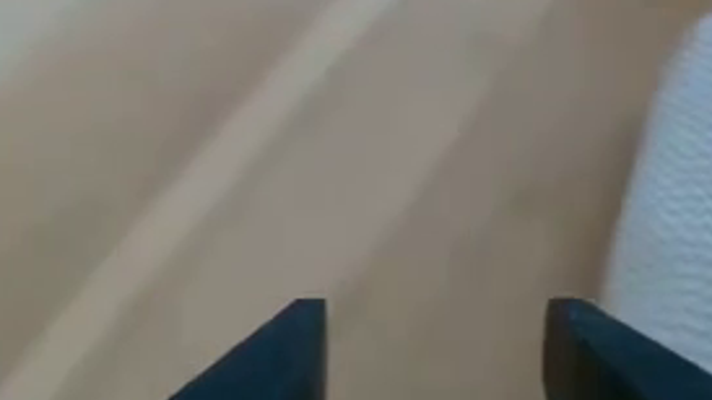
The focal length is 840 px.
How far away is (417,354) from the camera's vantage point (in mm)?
178

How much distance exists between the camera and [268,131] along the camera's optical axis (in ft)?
0.639

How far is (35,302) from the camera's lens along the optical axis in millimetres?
168

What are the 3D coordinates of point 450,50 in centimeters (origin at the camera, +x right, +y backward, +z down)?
(2.4, -21.4, -3.8)

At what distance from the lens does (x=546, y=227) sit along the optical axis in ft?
0.643

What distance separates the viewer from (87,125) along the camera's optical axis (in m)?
0.187

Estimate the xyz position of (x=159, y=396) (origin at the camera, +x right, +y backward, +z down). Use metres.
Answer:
(-0.039, -0.165, 0.039)

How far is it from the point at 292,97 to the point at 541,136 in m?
0.062

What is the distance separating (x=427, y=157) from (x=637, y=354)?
0.379 ft

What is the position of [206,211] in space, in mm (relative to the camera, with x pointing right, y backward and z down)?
(-33, -184, 3)

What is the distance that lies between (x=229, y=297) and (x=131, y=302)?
0.020 metres

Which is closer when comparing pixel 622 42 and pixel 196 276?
pixel 196 276

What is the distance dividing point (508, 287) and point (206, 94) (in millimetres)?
82

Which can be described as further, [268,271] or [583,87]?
[583,87]

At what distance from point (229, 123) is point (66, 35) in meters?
0.045

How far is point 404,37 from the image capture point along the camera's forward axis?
213 mm

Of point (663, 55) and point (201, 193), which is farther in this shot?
point (663, 55)

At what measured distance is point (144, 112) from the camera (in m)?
0.191

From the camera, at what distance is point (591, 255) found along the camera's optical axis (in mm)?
195

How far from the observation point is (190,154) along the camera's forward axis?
0.189 metres

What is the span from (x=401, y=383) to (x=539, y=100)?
0.082m
